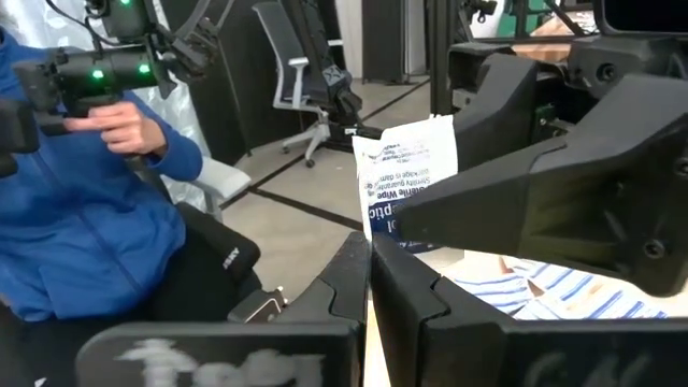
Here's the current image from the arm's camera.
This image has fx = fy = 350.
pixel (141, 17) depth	16.6 in
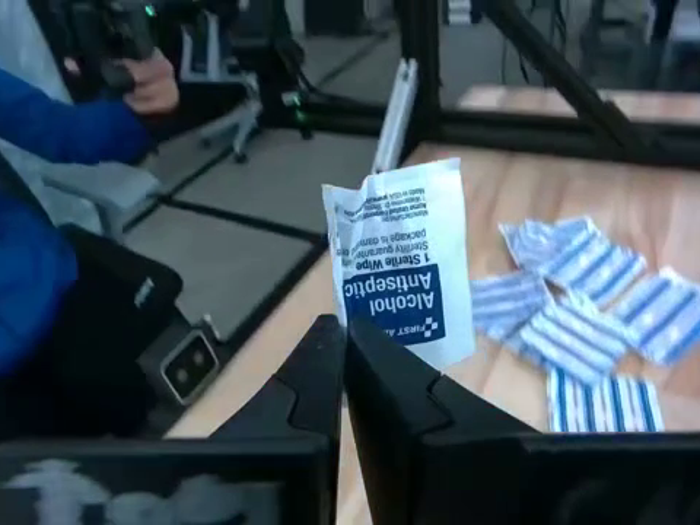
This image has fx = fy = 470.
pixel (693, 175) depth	19.4 in
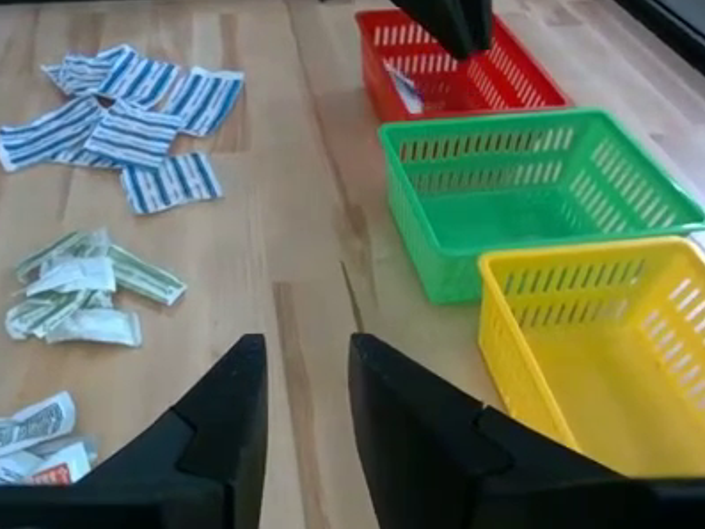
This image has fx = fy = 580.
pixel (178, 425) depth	2.6 in
